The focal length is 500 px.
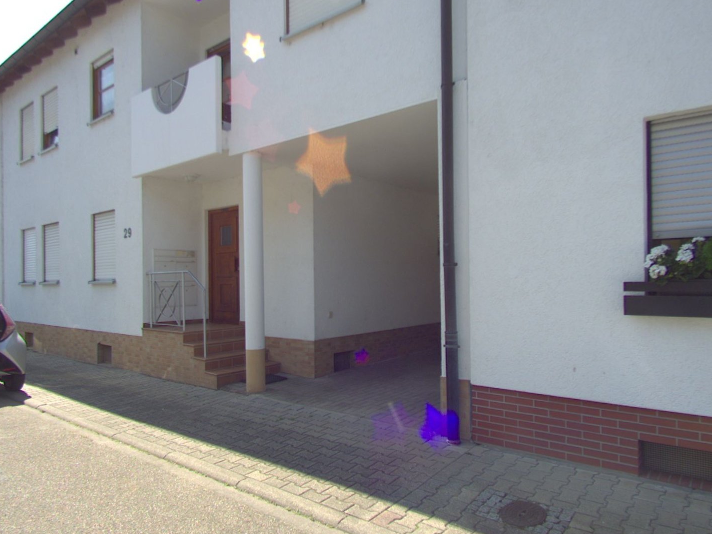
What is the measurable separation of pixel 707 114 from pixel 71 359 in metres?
10.5

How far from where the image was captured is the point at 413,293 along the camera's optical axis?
953 cm

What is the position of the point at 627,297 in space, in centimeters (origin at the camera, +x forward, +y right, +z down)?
(376, 197, 21)

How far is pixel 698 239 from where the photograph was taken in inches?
155

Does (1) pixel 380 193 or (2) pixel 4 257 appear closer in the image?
(1) pixel 380 193

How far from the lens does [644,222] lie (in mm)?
3717

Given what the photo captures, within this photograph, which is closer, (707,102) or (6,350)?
(707,102)

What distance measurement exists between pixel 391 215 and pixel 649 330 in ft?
18.6

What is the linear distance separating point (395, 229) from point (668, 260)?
5.72 m

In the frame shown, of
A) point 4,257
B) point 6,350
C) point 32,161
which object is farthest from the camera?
point 4,257

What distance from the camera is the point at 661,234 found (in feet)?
12.4

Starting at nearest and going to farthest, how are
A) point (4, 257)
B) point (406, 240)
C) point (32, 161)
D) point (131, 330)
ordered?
1. point (131, 330)
2. point (406, 240)
3. point (32, 161)
4. point (4, 257)

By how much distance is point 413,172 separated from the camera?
26.3 feet

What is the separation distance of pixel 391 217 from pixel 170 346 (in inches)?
171

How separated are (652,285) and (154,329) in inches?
278

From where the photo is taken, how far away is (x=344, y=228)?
7883 mm

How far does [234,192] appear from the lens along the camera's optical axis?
846 centimetres

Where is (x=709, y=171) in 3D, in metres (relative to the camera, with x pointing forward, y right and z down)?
(3.60, 2.41, -0.64)

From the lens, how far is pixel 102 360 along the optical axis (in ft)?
29.7

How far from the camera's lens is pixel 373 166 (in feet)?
25.1

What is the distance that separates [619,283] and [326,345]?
14.7ft

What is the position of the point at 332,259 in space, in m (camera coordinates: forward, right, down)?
(7.63, -0.37, -0.11)

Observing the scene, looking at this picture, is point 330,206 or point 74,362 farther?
point 74,362
